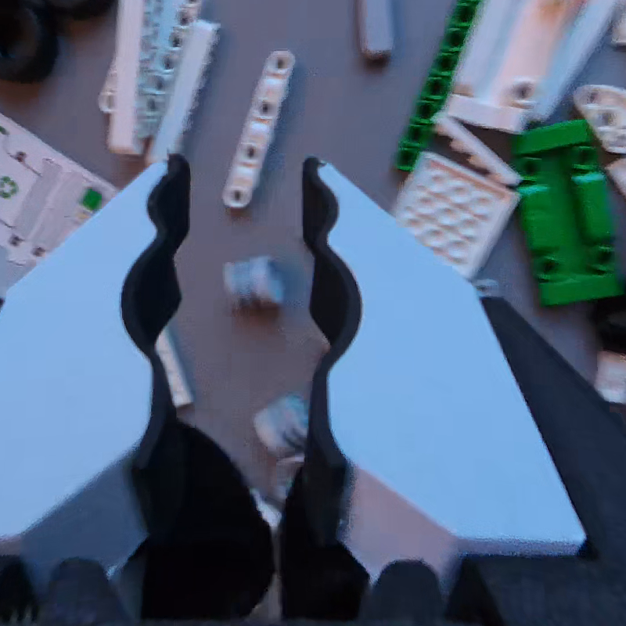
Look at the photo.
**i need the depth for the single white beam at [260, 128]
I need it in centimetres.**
About 21 centimetres.

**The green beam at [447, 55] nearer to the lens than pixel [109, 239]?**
No.

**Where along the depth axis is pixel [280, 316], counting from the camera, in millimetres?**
About 231 millimetres.

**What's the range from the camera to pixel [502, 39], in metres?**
About 0.20 metres.

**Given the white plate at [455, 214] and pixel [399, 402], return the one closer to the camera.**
Pixel [399, 402].

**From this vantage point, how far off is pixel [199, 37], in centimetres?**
About 21 centimetres.

